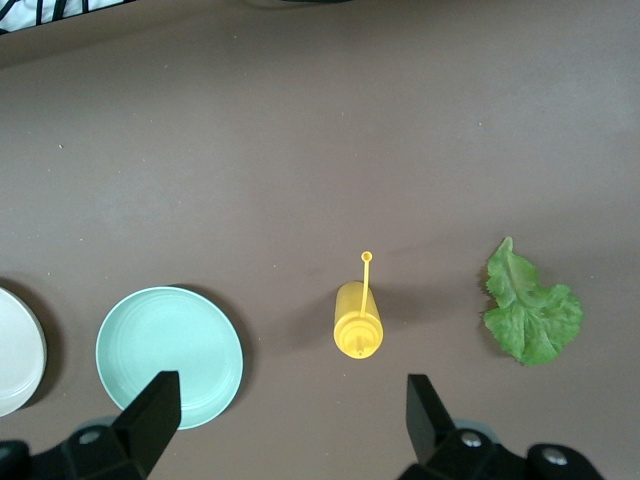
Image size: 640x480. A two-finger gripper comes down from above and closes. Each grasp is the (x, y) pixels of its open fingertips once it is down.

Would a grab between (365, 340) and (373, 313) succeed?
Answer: No

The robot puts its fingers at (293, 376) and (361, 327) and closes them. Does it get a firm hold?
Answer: No

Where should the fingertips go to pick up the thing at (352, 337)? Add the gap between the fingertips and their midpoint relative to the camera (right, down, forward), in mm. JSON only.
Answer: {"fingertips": [[323, 353], [390, 300]], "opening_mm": 87, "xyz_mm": [34, 86, 390]}

